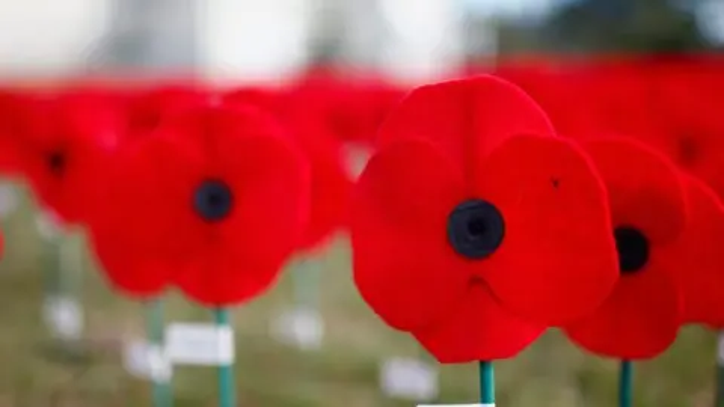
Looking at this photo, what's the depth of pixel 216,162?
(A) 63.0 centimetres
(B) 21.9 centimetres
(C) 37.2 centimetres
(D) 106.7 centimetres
(A) 63.0 centimetres
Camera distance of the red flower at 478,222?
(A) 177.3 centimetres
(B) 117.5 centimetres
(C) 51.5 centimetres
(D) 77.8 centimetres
(C) 51.5 centimetres
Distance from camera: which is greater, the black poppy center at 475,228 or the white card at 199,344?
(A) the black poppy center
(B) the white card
(B) the white card
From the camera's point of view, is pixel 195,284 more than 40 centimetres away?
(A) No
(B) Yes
(B) Yes
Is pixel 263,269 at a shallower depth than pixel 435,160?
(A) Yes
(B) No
(B) No
